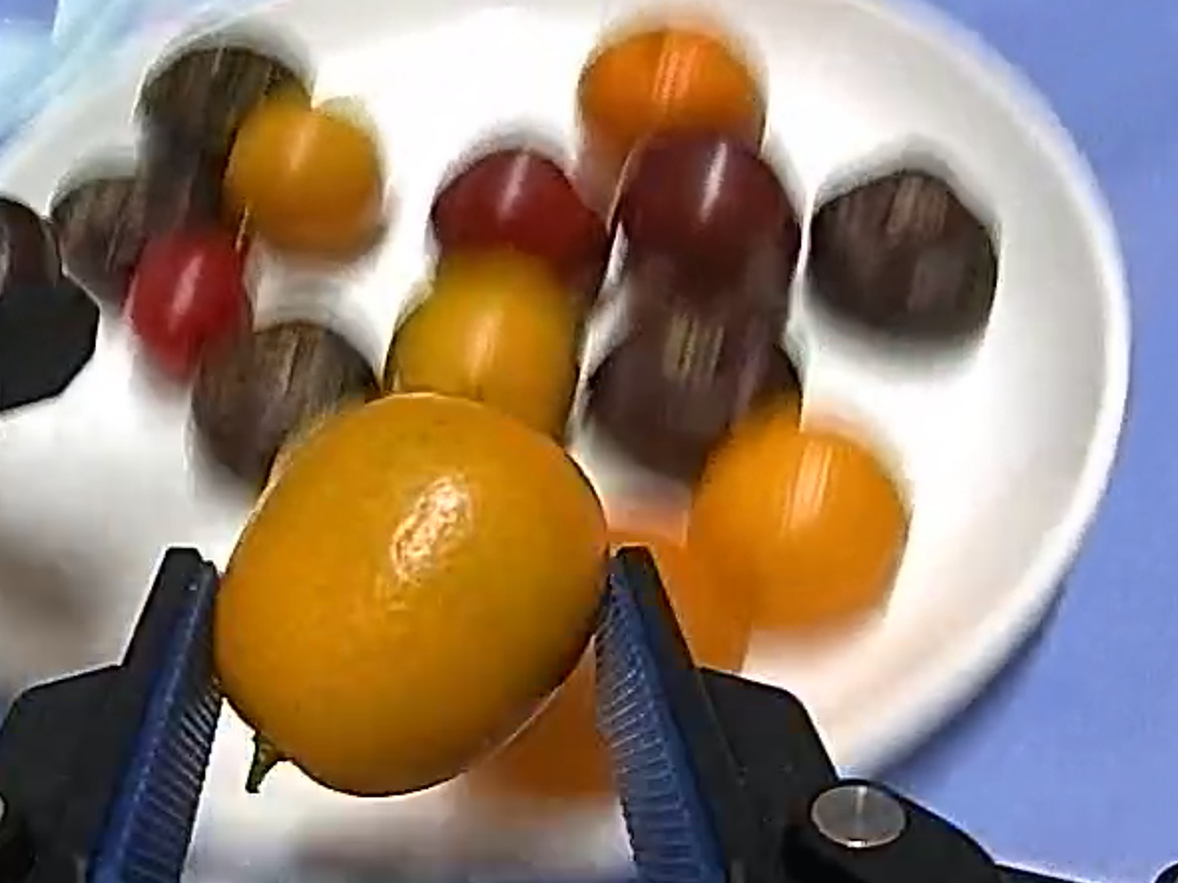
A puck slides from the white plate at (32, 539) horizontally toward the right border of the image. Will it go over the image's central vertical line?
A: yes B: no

A

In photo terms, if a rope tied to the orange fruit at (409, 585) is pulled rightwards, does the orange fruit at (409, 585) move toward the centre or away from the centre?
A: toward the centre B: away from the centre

A

